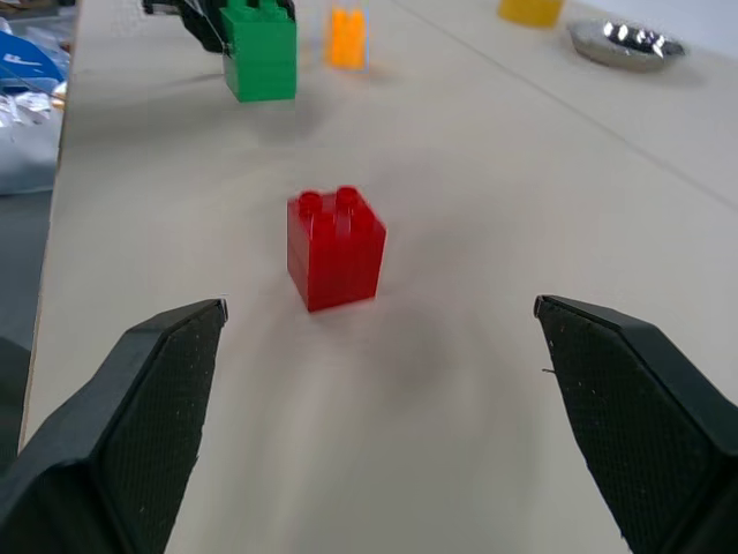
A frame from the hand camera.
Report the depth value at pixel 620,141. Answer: ~36.1 centimetres
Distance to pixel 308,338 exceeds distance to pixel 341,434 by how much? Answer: ~3.0 centimetres
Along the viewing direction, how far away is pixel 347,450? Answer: ~15.3 centimetres
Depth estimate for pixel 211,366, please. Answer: ~9.4 centimetres
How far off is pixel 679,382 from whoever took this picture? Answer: ~6.4 centimetres
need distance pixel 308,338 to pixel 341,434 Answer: ~4.5 centimetres
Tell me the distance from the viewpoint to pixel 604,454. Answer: ~7.6 centimetres
